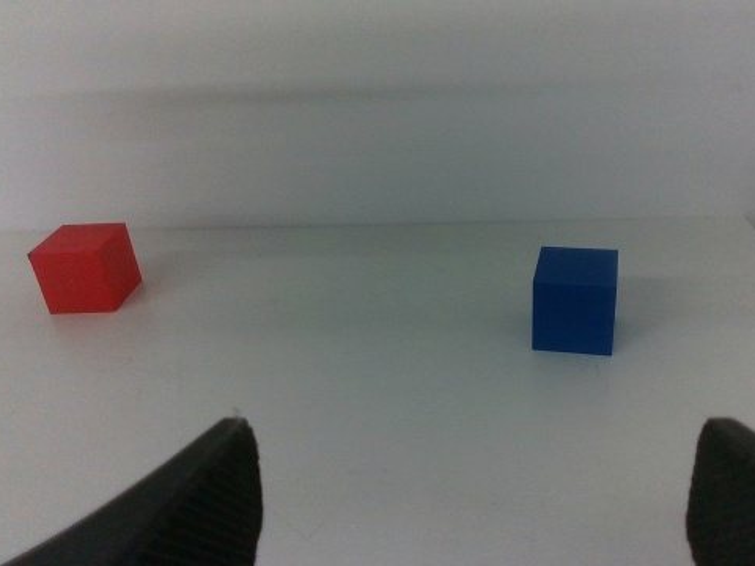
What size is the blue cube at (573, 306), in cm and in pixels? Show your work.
True span ≈ 6.7 cm
Edge pixels: (571, 351), (577, 249)
Span in the image = √((577 - 571)² + (351 - 249)²) = 102 px
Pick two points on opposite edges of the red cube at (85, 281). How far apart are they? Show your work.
True span ≈ 6.6 cm
Edge pixels: (82, 226), (87, 312)
Span in the image = √((87 - 82)² + (312 - 226)²) = 86 px
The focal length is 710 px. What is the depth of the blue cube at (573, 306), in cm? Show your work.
Distance from the camera = focal length · true span / span in the image = 710 · 6.7 / 102 = 46.6 cm
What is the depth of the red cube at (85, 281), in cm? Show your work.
Distance from the camera = focal length · true span / span in the image = 710 · 6.6 / 86 = 54.5 cm
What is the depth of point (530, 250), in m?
0.591
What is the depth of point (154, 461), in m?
0.377
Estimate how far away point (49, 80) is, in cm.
61.7
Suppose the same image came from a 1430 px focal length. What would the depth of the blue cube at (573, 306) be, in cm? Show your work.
Distance from the camera = focal length · true span / span in the image = 1430 · 6.7 / 102 = 93.9 cm
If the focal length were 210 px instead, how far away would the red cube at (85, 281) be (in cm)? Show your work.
Distance from the camera = focal length · true span / span in the image = 210 · 6.6 / 86 = 16.1 cm
